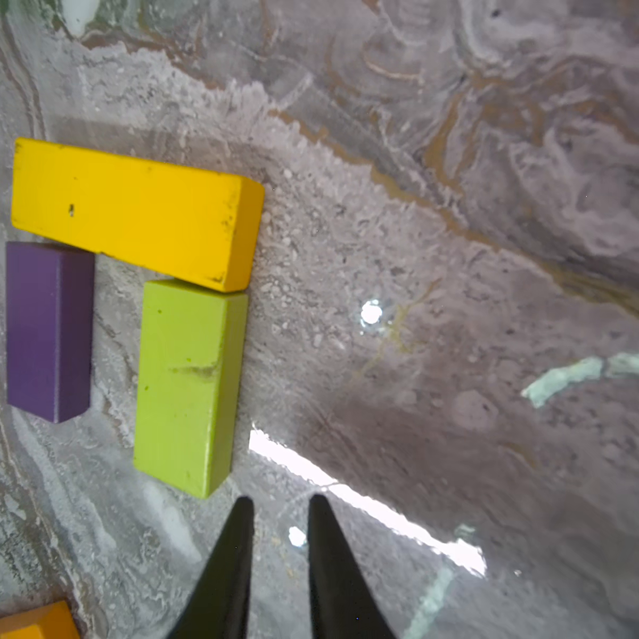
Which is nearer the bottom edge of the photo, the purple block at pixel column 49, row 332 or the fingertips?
The fingertips
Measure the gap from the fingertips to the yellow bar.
9.1 cm
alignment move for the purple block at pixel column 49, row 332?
Left 8.3 cm, up 2.4 cm
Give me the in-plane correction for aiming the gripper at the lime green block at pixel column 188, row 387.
Left 2.8 cm, up 2.0 cm
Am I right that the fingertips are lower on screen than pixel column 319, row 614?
No
